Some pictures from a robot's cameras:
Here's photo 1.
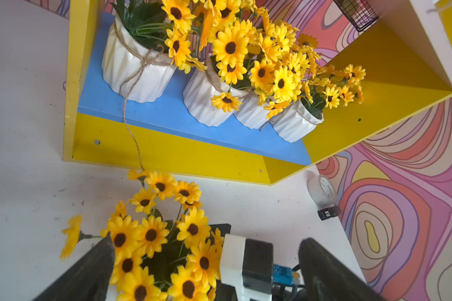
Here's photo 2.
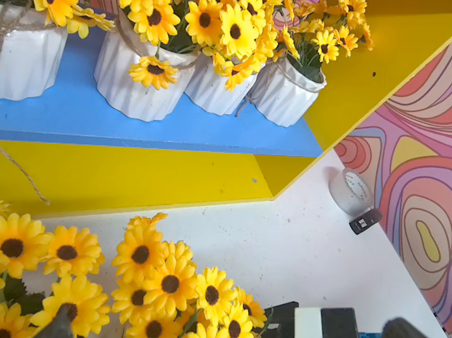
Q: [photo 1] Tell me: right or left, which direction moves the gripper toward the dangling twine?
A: left
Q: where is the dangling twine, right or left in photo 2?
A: left
